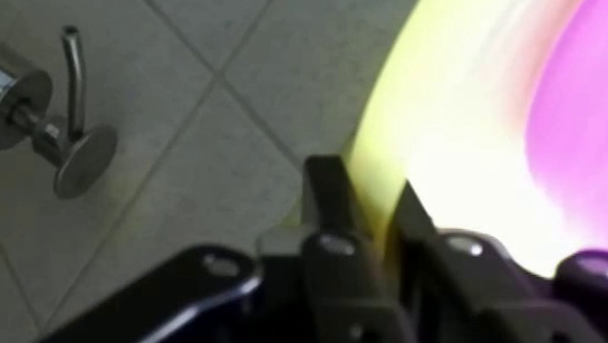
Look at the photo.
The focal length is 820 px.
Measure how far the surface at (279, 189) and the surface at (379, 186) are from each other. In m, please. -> 0.069 m.
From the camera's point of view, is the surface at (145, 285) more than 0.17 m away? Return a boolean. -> False
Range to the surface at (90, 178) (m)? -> 0.258 m.
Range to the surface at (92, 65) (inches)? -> 10.9 in.
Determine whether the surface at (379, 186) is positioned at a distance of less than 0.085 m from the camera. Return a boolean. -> False
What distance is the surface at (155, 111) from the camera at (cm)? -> 25.3 cm.
